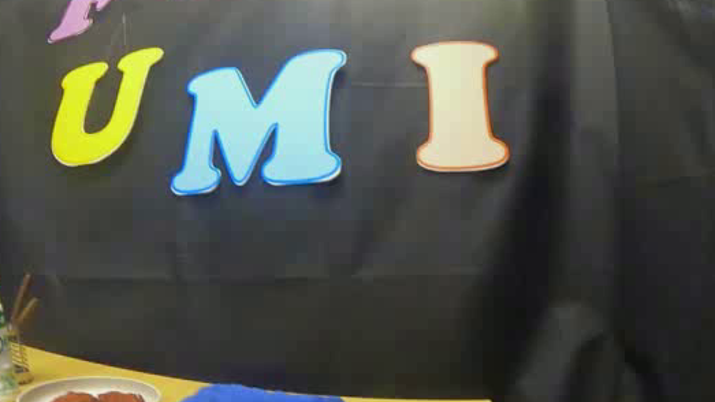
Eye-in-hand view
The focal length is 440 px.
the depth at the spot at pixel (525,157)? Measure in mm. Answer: 626 millimetres
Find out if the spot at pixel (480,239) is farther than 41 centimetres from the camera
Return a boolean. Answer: True
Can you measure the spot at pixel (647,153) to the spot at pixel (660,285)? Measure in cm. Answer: 22.2 centimetres
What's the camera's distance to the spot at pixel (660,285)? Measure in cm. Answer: 51.4 centimetres
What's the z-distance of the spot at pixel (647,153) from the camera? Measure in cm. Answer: 51.4 centimetres
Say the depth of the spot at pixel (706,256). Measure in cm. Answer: 45.9 centimetres
